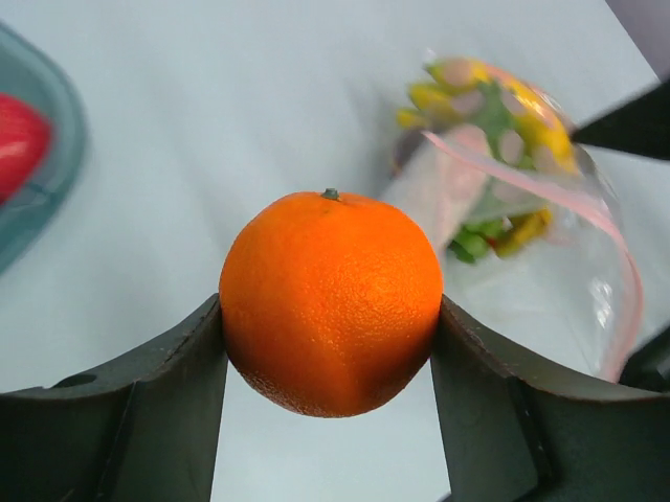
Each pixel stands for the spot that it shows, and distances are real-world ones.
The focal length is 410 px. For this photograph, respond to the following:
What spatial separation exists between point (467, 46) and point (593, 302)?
13.52 inches

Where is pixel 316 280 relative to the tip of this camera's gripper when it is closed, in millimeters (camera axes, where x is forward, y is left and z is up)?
(-41, 4, 10)

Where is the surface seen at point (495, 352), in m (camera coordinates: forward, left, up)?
(0.089, -0.035, -0.023)

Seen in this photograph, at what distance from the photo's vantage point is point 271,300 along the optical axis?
0.359 ft

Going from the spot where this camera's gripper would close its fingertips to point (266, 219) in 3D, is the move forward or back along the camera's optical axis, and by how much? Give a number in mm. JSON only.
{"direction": "back", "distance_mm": 26}

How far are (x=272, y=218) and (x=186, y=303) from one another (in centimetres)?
22.4

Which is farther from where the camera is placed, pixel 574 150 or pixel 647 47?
pixel 647 47

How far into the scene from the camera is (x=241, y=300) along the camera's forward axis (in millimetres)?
114

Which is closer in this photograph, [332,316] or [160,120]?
[332,316]

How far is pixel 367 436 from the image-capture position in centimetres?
33.0

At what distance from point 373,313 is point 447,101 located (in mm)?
306

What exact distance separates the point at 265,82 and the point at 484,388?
390mm

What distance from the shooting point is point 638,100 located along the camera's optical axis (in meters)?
0.324

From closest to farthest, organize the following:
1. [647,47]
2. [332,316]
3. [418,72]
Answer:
[332,316] < [418,72] < [647,47]

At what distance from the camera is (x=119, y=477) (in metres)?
0.066

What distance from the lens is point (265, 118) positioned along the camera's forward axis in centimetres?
39.2

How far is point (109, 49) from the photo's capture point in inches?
14.63

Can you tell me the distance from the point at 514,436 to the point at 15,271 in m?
0.344

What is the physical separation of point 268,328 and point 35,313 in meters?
0.265

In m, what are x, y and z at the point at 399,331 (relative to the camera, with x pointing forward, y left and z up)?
(0.112, -0.017, -0.022)

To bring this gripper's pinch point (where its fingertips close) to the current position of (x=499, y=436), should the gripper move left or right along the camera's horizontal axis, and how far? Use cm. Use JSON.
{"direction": "right", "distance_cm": 3.3}

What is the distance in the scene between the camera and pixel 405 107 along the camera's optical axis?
44.7 cm

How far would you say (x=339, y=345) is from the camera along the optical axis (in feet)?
0.351

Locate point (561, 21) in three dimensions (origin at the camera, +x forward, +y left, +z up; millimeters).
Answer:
(586, -327, 333)

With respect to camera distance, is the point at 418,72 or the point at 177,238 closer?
the point at 177,238

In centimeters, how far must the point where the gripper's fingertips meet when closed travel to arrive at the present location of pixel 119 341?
22.0

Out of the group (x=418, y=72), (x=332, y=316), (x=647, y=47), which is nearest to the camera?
(x=332, y=316)
